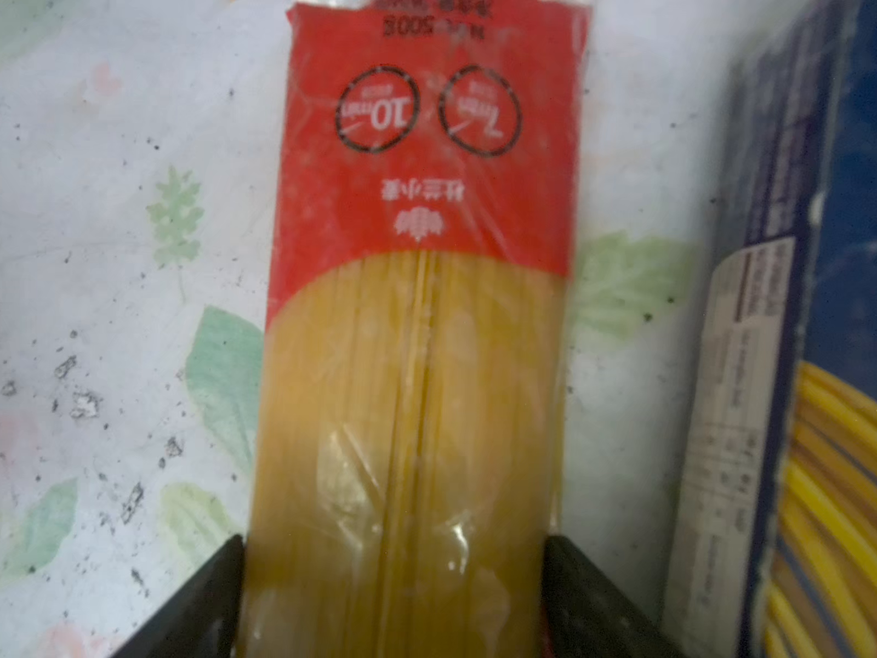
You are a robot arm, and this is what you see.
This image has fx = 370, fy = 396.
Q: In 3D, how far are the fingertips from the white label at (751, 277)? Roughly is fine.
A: 4 inches
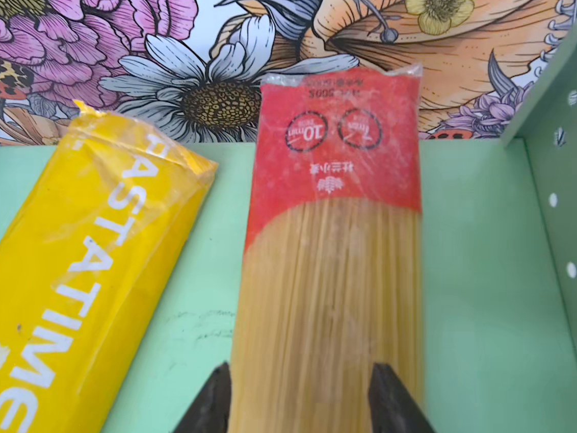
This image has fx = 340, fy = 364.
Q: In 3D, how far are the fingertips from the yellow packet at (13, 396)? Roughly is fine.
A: 5 inches
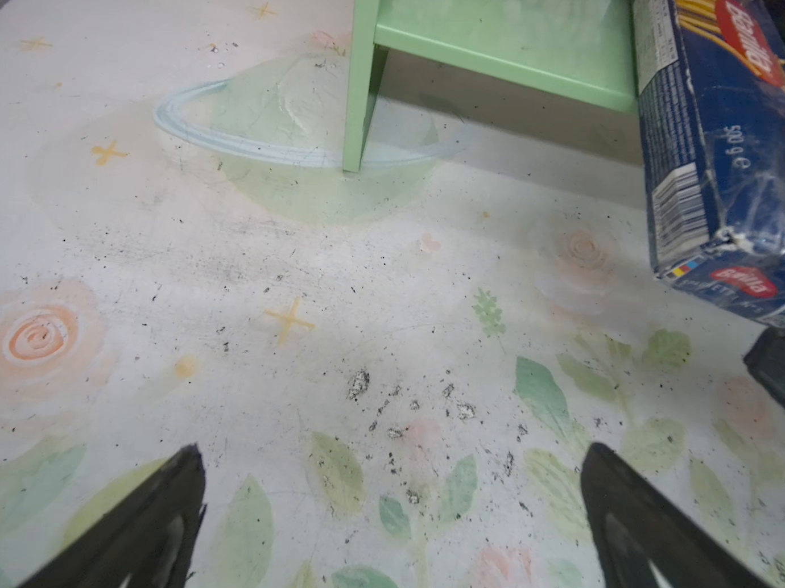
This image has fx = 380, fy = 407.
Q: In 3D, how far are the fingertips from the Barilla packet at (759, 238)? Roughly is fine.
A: 6 inches
